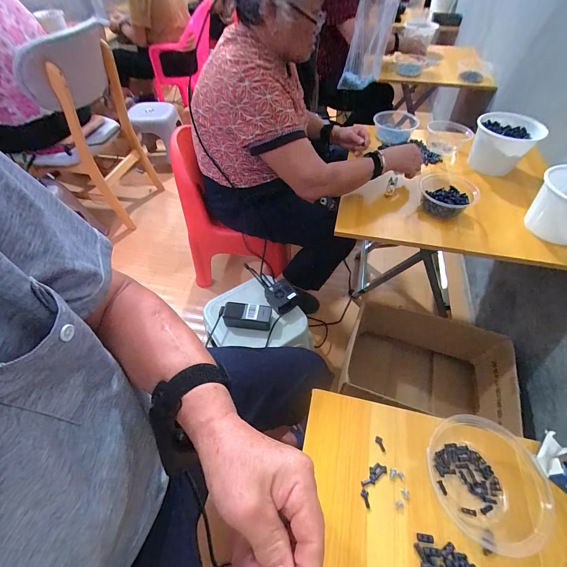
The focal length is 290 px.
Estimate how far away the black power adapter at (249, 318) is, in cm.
80.8
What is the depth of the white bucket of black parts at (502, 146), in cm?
82.4
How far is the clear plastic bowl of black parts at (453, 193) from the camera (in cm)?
74.1
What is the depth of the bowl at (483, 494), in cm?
36.1
